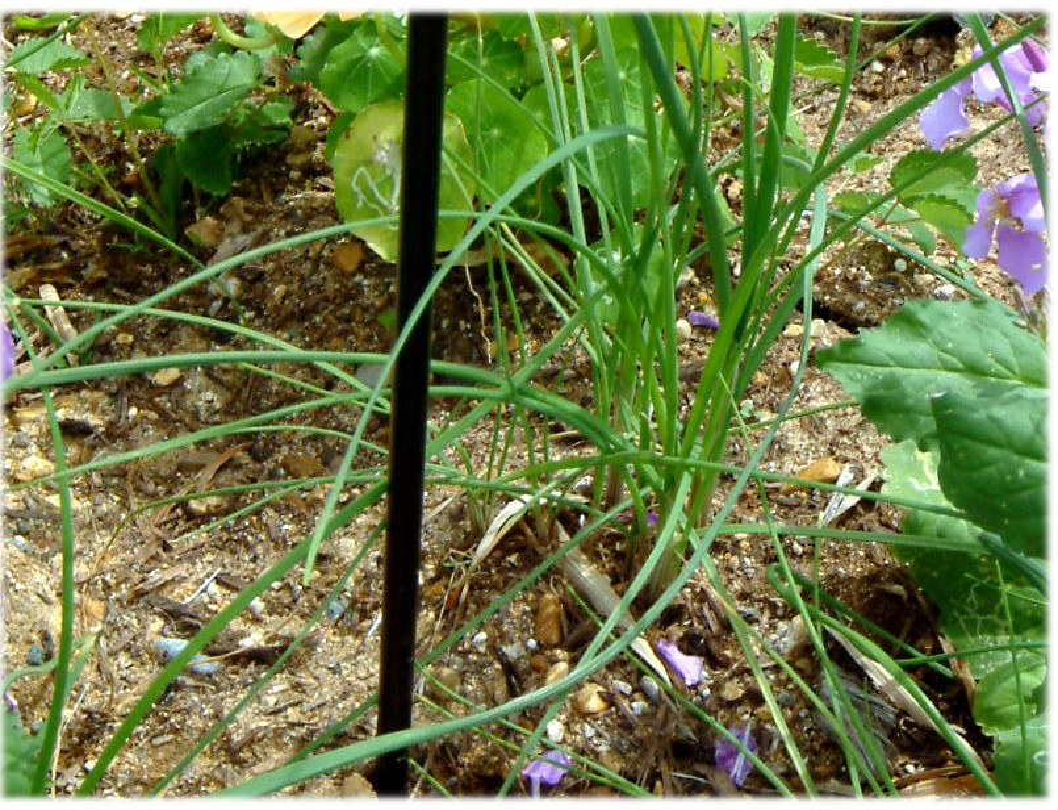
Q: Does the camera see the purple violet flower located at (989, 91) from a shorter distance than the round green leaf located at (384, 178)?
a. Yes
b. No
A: a.
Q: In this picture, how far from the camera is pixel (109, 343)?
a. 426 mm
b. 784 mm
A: b.
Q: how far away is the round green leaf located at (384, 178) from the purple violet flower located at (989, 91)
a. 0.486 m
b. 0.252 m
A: b.
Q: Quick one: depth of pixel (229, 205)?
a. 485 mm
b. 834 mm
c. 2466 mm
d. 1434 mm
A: b.
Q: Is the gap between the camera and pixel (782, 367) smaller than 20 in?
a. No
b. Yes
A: a.
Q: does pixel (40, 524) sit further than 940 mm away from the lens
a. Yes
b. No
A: b.
